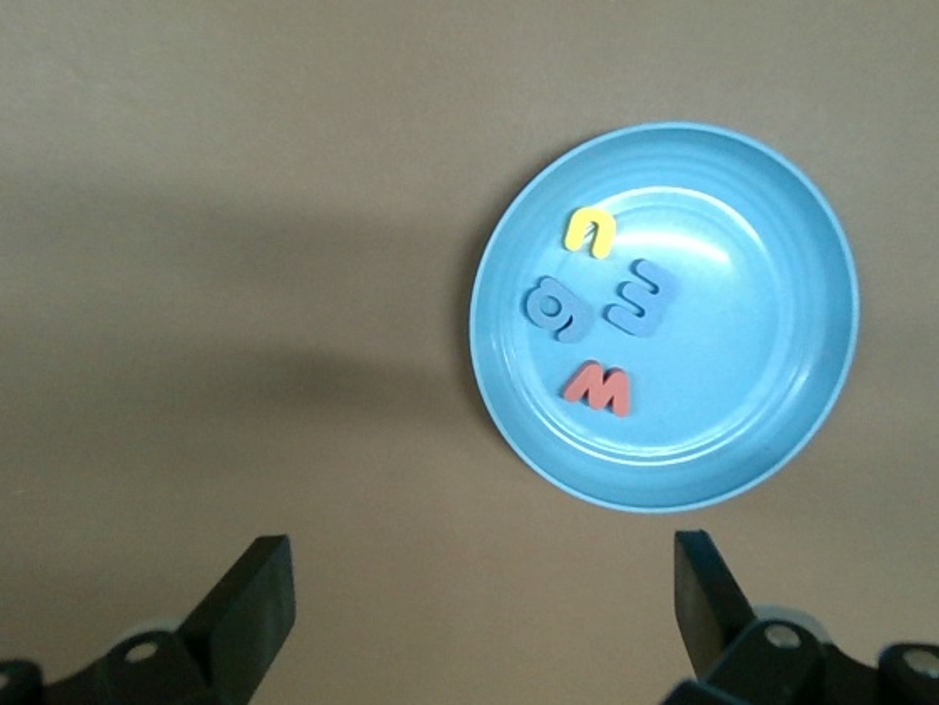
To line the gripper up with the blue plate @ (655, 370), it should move 81 millimeters right and 4 millimeters up.
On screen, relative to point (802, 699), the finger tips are higher.
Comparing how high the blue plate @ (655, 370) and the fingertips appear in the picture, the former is higher.
